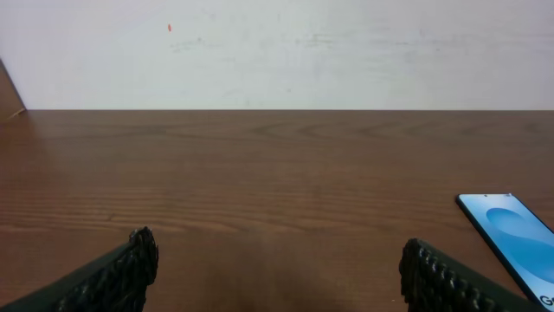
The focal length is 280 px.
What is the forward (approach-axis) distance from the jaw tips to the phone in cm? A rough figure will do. approx. 17 centimetres
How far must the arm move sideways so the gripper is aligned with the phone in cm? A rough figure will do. right 26 centimetres
